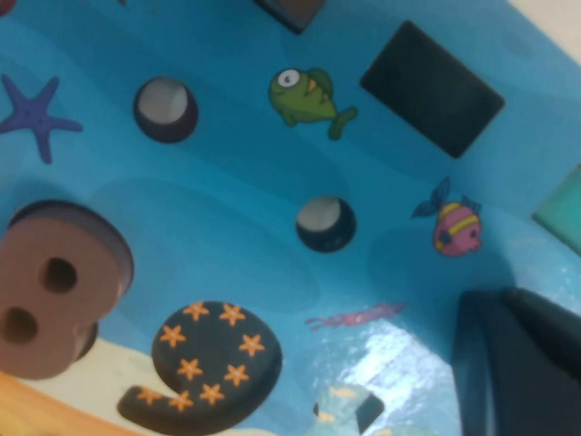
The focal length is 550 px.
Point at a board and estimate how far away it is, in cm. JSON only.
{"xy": [227, 245], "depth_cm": 12.6}
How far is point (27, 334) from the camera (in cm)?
12.6
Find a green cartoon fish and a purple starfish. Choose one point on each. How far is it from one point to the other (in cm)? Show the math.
Green cartoon fish: pixel (304, 95), depth ≈ 11.5 cm
Purple starfish: pixel (34, 116), depth ≈ 11.7 cm
Offset in the image plane ≈ 5.7 cm
Depth offset = 11.7 - 11.5 = 0.2 cm
Straight-line distance = √(offset in the image plane² + depth offset²) = √(5.7² + 0.2²) = 5.7 cm
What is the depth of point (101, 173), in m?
0.121
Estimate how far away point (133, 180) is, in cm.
12.1
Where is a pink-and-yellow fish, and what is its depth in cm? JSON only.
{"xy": [454, 225], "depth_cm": 12.4}
